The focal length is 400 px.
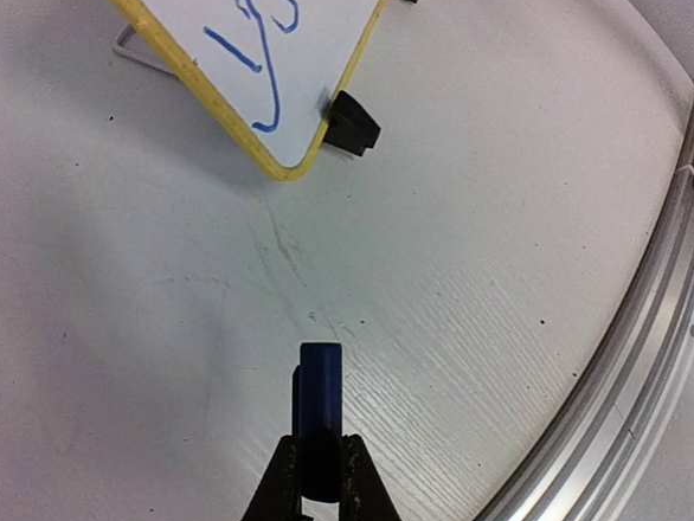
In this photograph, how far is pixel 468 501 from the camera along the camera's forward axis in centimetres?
18.9

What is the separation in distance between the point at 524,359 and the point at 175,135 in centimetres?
23.1

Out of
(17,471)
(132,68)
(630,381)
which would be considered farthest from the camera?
(630,381)

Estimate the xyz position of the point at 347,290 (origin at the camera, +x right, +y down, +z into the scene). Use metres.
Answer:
(0.000, 0.015, 0.198)

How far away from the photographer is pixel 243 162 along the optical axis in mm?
198

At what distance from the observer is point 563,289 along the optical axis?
236 mm

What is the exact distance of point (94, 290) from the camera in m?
0.164

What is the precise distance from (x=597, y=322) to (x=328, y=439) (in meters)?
0.230

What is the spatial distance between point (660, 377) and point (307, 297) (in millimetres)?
268

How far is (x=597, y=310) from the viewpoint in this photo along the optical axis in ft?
0.795

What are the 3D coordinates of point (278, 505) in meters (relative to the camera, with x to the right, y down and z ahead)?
(-0.012, 0.045, 0.064)

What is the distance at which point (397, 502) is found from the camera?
0.179 m

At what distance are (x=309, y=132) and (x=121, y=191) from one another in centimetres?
9.9

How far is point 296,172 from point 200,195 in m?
0.054

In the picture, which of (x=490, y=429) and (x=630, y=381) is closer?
(x=490, y=429)

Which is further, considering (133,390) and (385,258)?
(385,258)

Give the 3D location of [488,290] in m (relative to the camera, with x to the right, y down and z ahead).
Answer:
(0.080, 0.017, 0.220)

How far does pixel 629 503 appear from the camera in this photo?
203 mm

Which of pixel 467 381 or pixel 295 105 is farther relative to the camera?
pixel 467 381

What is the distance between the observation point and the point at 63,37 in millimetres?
185

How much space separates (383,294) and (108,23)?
24.0 cm

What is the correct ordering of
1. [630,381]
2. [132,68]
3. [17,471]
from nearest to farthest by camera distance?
[17,471], [132,68], [630,381]

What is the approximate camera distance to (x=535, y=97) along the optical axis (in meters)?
0.273
